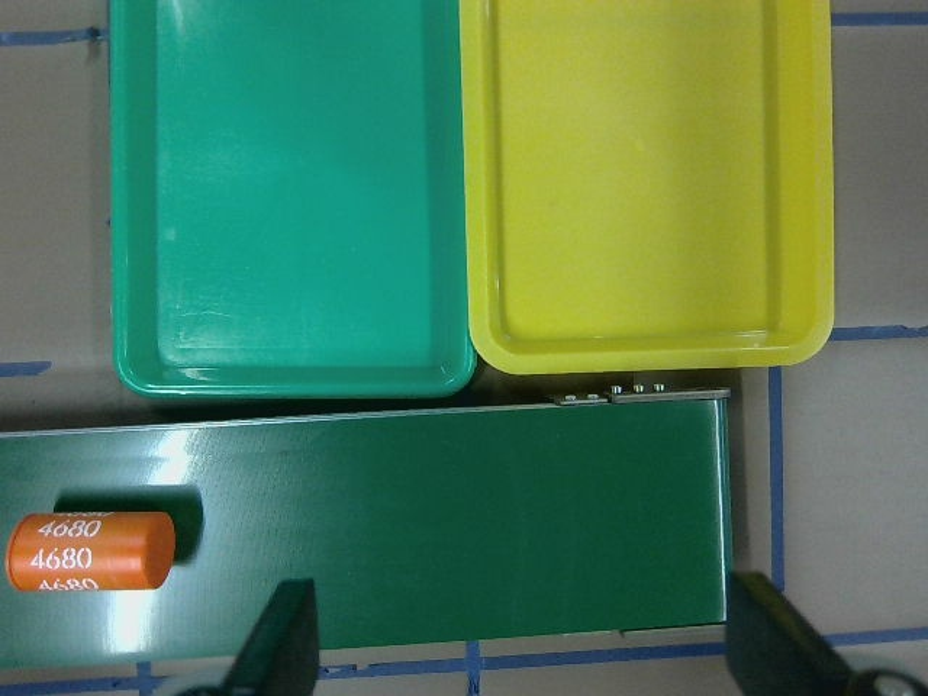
**Relative to the point where the closed fingertips meet, find the position of the cylinder along the camera axes x right, y down, z forward. Give the answer in centimeters.**
(-25.8, 6.5, 24.0)

